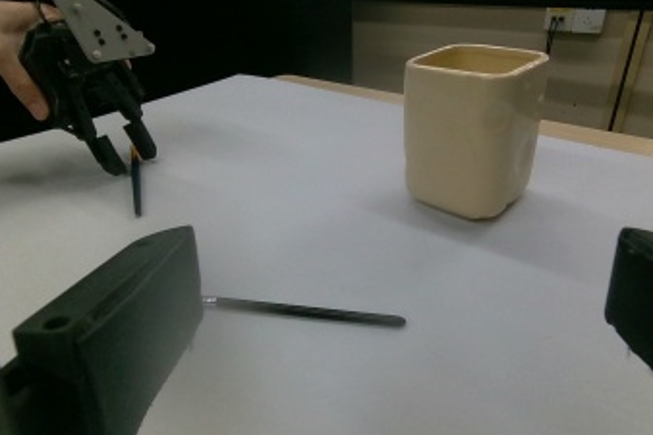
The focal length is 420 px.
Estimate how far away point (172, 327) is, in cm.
7.4
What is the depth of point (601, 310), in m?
0.23
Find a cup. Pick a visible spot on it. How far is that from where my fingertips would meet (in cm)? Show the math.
Where the fingertips would meet: pixel (397, 243), depth ~ 11.2 cm
Cup: pixel (474, 84), depth ~ 25.8 cm
Forward = object depth - fingertip depth = 25.8 - 11.2 = 14.6 cm
Right of the fingertips ~ 5.9 cm
Down from the fingertips ~ -8.8 cm
Straight-line distance = sqrt(forward**2 + right**2 + down**2) = sqrt(14.6**2 + 5.9**2 + (-8.8)**2) = 18.0 cm
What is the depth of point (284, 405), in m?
0.20
